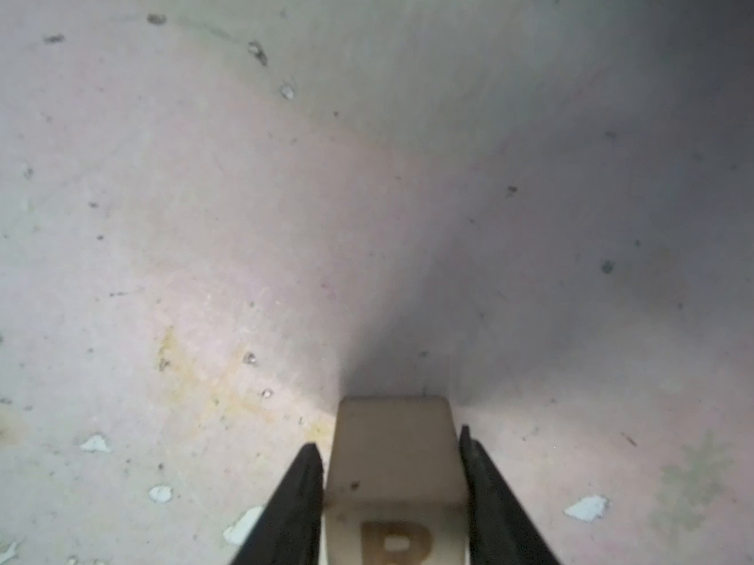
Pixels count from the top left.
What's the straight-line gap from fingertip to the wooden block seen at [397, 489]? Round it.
0.02m

